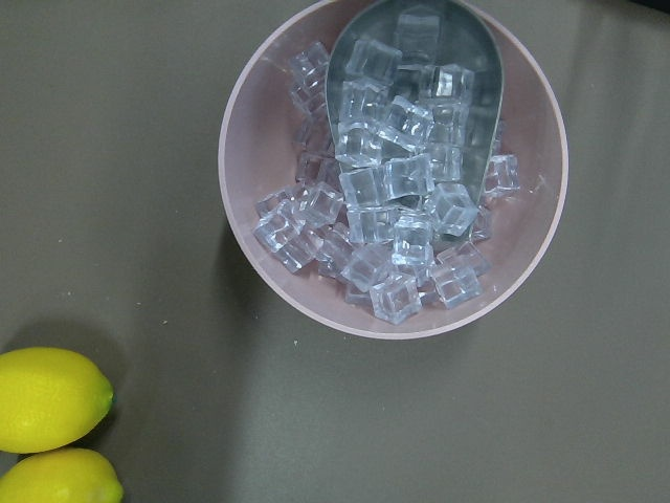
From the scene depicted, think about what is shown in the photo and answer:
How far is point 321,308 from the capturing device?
0.972 ft

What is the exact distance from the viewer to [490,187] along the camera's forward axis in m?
0.324

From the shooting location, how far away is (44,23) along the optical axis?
0.358 meters

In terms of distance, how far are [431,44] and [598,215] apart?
0.666ft

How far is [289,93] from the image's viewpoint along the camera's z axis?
0.323 metres

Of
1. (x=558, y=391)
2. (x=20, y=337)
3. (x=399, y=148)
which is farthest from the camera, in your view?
(x=558, y=391)

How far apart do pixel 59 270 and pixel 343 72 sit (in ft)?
0.831

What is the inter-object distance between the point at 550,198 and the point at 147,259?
0.925ft

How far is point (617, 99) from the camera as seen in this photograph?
1.255 ft

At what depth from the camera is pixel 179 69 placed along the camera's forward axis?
1.193 ft

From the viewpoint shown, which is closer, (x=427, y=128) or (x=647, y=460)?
(x=427, y=128)

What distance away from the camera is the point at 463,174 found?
11.49 inches

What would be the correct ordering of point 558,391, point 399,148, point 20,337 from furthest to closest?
point 558,391, point 20,337, point 399,148

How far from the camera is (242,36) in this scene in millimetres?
366

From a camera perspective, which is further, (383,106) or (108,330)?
(108,330)

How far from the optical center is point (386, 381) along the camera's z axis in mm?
373

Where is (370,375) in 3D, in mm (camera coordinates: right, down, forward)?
(26, 97, 372)

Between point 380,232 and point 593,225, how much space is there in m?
0.199

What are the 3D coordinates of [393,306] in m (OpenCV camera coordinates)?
(0.034, 0.034, 0.293)

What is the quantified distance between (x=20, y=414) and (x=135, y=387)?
0.255 feet

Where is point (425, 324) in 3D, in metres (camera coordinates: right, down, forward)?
(0.054, 0.045, 0.291)

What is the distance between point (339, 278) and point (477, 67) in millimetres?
151
